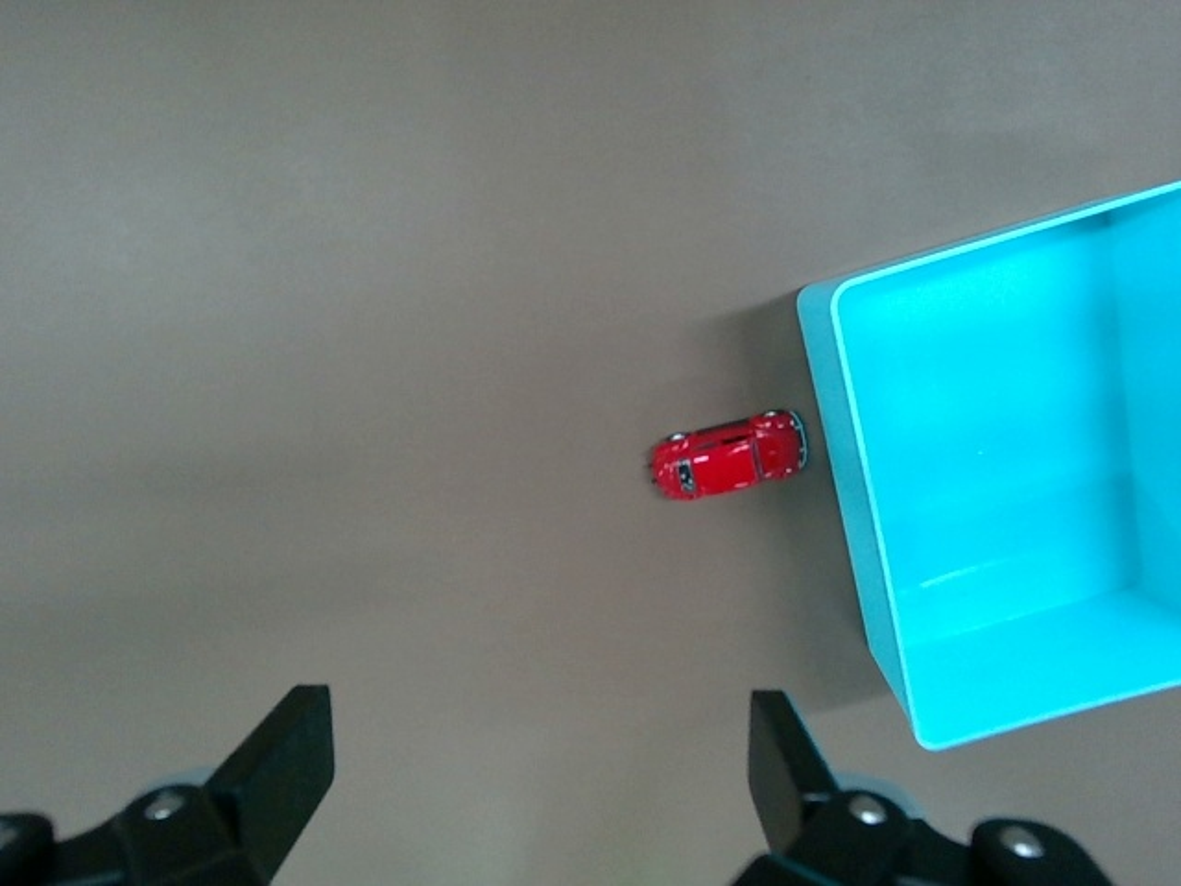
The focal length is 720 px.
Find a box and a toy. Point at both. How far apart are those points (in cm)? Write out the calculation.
Box: at (960, 462), depth ≈ 53.0 cm
Toy: at (726, 458), depth ≈ 49.3 cm
Gap in the image plane ≈ 18.3 cm
Depth gap = 53.0 - 49.3 = 3.7 cm
Distance = √(gap in the image plane² + depth gap²) = √(18.3² + 3.7²) = 18.7 cm
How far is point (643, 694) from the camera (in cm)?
57.6
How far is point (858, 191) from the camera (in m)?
0.476
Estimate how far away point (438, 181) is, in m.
0.465
